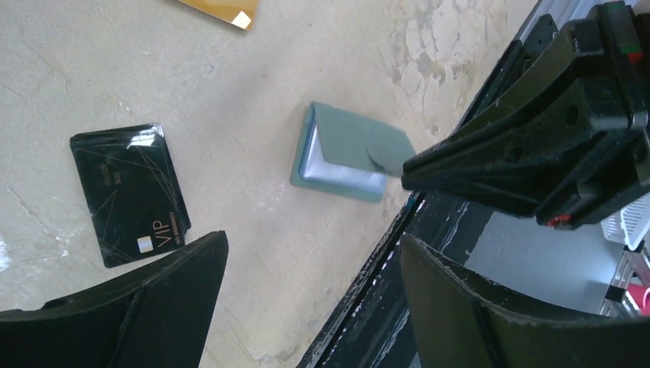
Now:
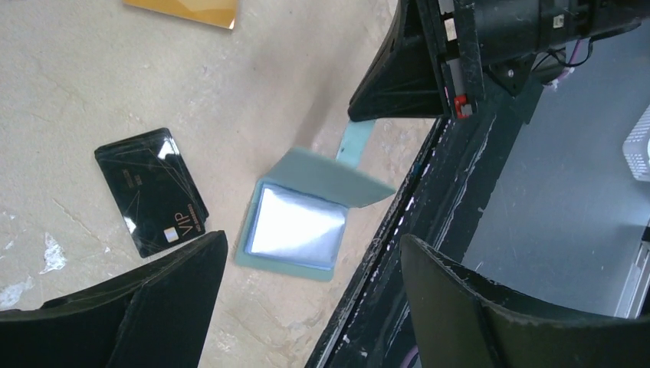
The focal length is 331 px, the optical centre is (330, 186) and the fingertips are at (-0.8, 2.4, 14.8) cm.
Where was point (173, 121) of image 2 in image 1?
[167, 118]
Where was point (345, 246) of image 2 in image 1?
[330, 276]
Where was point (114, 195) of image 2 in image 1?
[85, 191]
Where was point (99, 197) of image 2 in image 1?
[66, 191]
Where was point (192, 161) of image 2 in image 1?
[181, 164]
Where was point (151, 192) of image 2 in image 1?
[129, 193]
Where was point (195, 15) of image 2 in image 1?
[211, 9]
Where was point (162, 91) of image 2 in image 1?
[161, 83]
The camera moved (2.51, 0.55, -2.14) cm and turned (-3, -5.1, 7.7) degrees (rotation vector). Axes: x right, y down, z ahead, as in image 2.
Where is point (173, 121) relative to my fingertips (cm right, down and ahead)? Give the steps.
In image 1: (167, 118)
Lens distortion: small
With the camera's turn undone = (167, 118) rotated by (3, 5.1, -7.7) degrees = (192, 123)
Parallax in x = 192 − 173 = 19 px
Pixels from centre = 192 − 330 = -138 px
Depth = (focal length × move right − pixels from centre × move ahead) / parallax = (331 × 2.51 − (-138) × (-2.14)) / 19 = (830.81 − 295.32) / 19 = 535.49 / 19 = 28.2 cm
Right of the camera = (x − centre x) × depth / focal length = (173 − 330) × 28.2 / 331 = -13.4 cm
Down from the camera = (y − centre y) × depth / focal length = (121 − 186) × 28.2 / 331 = -5.5 cm
Offset = (right, down, depth) − fingertips = (-13.4, -5.5, 28.2) − (-0.8, 2.4, 14.8) = (-12.6, -7.9, 13.4) cm
Would closing now pinch that exact spot? no
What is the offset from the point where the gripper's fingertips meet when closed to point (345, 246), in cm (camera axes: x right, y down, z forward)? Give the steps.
In image 1: (330, 276)
Lens distortion: small
With the camera's turn undone = (330, 276) rotated by (3, 5.1, -7.7) degrees = (370, 255)
Parallax in x = 370 − 345 = 25 px
Pixels from centre = 370 − 330 = 40 px
Depth = (focal length × move right − pixels from centre × move ahead) / parallax = (331 × 2.51 − 40 × (-2.14)) / 25 = (830.81 − (-85.6)) / 25 = 916.41 / 25 = 36.7 cm
Right of the camera = (x − centre x) × depth / focal length = (345 − 330) × 36.7 / 331 = 1.7 cm
Down from the camera = (y − centre y) × depth / focal length = (246 − 186) × 36.7 / 331 = 6.7 cm
Offset = (right, down, depth) − fingertips = (1.7, 6.7, 36.7) − (-0.8, 2.4, 14.8) = (2.5, 4.3, 21.9) cm
Would closing now pinch that exact spot? no
